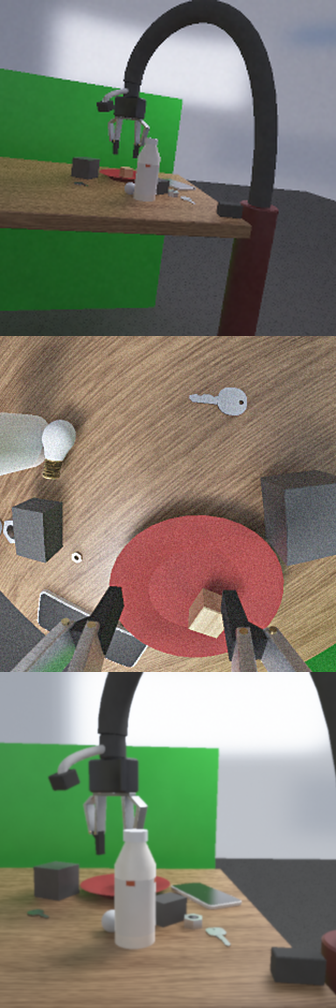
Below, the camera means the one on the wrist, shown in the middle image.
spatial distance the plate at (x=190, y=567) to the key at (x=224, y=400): 152 millimeters.
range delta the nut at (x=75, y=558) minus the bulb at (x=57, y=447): 51 millimeters.
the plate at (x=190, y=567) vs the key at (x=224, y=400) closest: The key.
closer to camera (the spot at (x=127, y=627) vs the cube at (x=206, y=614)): The cube at (x=206, y=614).
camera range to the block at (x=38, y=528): 182 millimeters.
